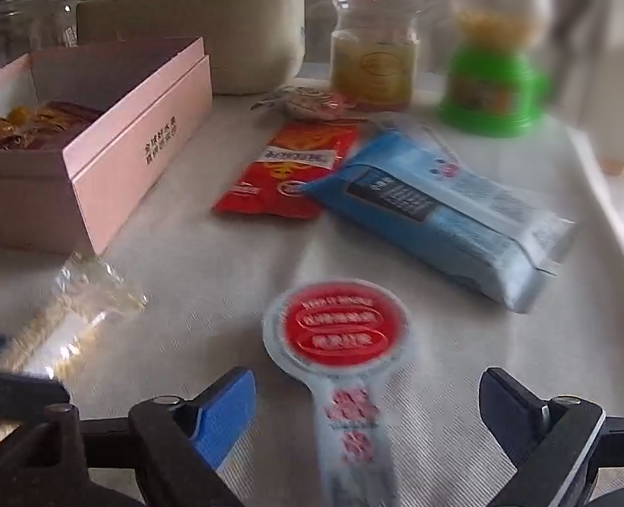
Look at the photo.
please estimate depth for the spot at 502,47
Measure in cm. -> roughly 35 centimetres
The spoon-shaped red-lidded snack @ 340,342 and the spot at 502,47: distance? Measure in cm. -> roughly 30 centimetres
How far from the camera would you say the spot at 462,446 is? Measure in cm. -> roughly 16 centimetres
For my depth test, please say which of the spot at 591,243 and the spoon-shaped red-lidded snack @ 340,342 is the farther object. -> the spot at 591,243
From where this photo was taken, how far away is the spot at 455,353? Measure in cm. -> roughly 20 centimetres
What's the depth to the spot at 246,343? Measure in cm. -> roughly 21 centimetres
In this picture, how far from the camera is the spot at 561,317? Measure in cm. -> roughly 21 centimetres
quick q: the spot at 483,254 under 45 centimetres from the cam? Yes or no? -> yes
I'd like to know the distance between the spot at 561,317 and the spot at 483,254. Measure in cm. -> roughly 5 centimetres
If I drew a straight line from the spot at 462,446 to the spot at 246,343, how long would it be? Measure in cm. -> roughly 10 centimetres
